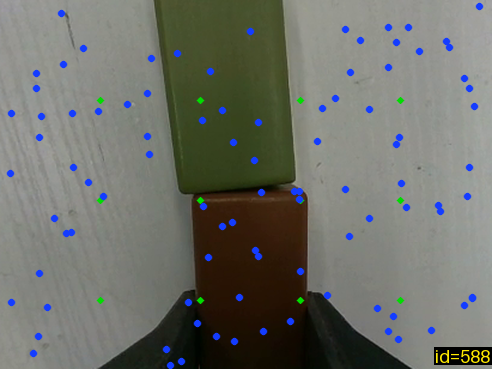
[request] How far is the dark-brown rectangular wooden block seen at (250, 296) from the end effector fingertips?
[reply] About 1 in straight-line.
